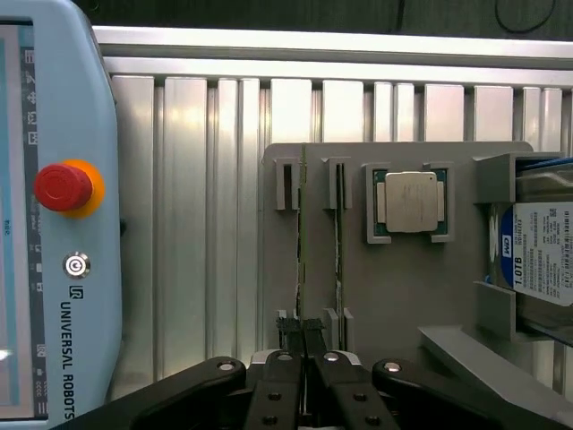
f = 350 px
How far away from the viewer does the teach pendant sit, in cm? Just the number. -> 22.6
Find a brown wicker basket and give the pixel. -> no brown wicker basket visible
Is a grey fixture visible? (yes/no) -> yes
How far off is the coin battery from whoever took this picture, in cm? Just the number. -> not in view
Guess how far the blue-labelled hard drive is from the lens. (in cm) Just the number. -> 21.5
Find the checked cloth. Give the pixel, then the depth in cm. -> not found
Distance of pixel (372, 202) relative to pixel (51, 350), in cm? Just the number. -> 24.0
